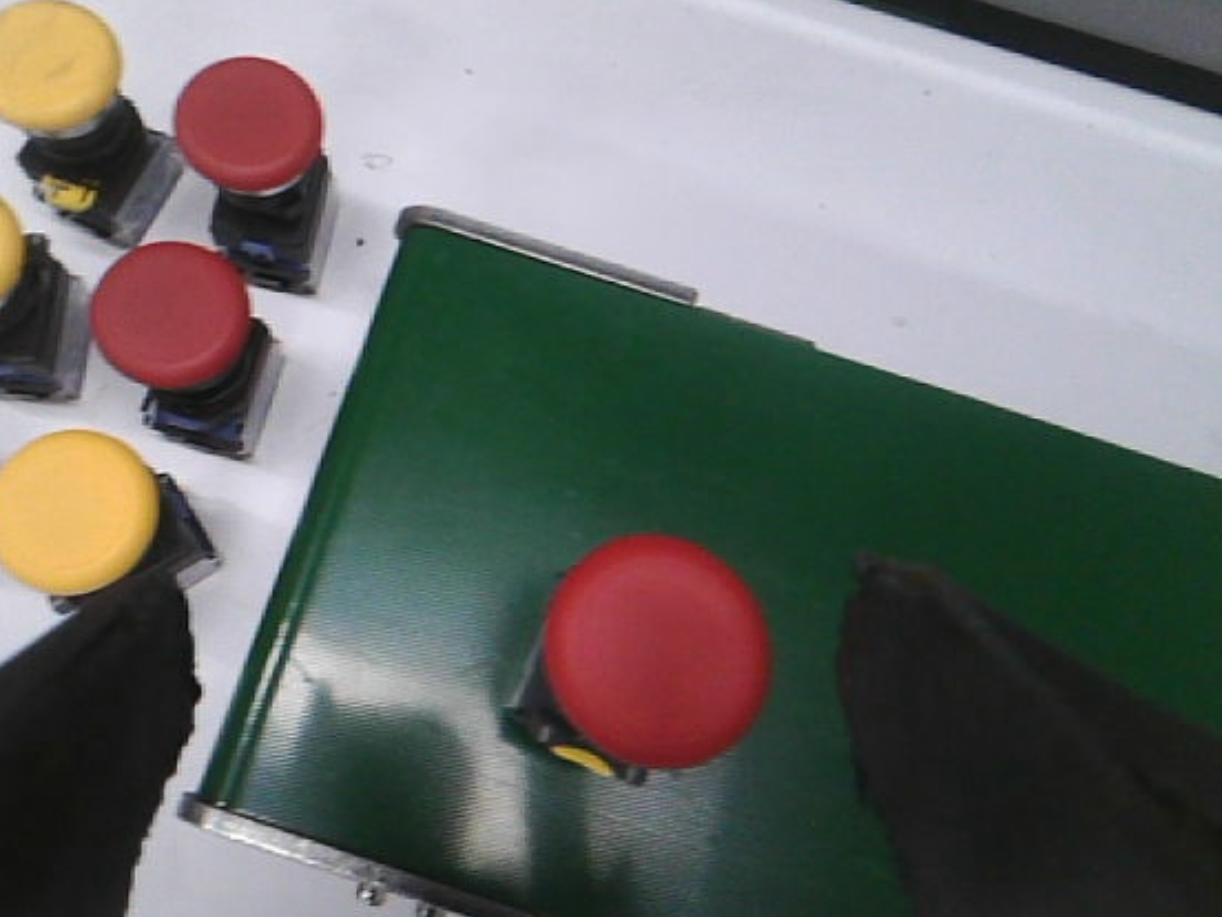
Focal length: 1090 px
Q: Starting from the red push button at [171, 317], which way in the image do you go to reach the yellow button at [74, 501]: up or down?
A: down
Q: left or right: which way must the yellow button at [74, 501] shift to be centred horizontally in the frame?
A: right
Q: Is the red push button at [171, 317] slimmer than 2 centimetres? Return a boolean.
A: false
